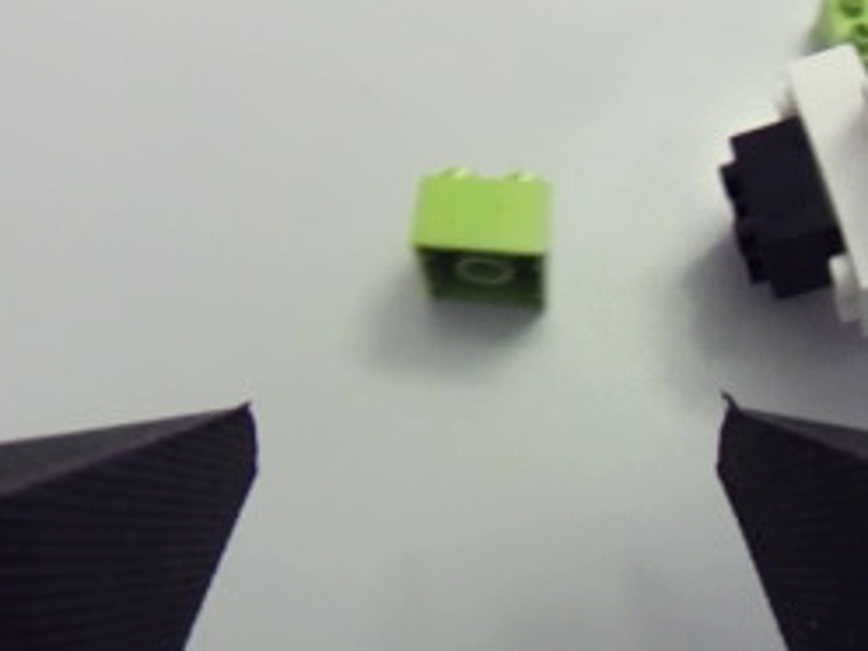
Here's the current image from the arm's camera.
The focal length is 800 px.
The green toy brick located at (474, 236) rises 1.2 in from the work surface.
